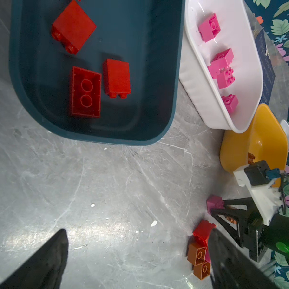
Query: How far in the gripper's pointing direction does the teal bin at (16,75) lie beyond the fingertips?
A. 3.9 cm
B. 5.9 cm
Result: B
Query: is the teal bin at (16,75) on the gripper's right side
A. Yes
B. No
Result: B
